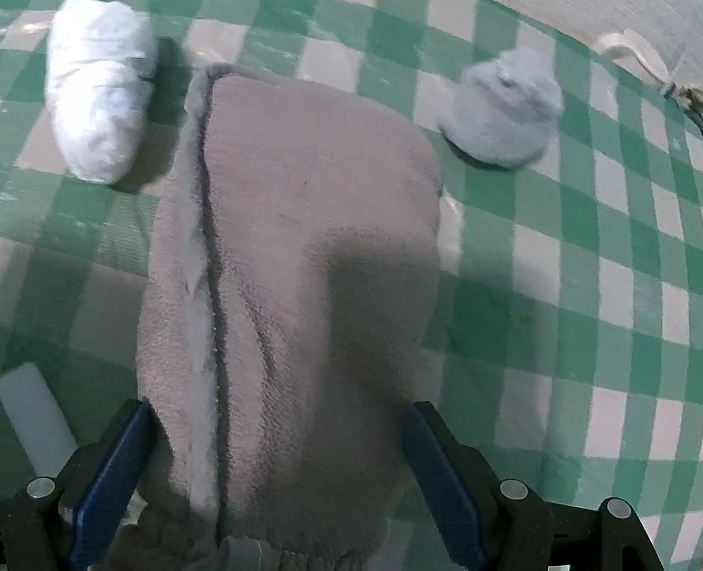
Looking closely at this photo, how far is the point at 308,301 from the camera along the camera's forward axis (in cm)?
11.8

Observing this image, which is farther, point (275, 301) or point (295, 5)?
point (295, 5)

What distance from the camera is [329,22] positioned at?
18.2 centimetres

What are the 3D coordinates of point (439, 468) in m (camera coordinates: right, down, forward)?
(0.023, 0.043, 0.088)

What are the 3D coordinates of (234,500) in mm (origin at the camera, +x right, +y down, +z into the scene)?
(-29, 57, 92)

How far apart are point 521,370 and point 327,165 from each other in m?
0.122

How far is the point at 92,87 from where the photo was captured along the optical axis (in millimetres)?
113

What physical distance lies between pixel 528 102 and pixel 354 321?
0.119 metres

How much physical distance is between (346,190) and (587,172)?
0.167 m

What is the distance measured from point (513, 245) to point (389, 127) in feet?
0.274

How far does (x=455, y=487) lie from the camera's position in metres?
0.078

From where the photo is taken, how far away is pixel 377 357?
0.121 metres

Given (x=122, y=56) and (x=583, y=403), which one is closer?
(x=122, y=56)

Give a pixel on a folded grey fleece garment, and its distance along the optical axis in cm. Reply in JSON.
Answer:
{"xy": [297, 273], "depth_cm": 12.0}

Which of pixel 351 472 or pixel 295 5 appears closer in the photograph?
pixel 351 472

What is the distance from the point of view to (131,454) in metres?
0.083

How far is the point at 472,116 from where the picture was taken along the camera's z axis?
163 mm

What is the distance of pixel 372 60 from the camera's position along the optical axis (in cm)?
18.5
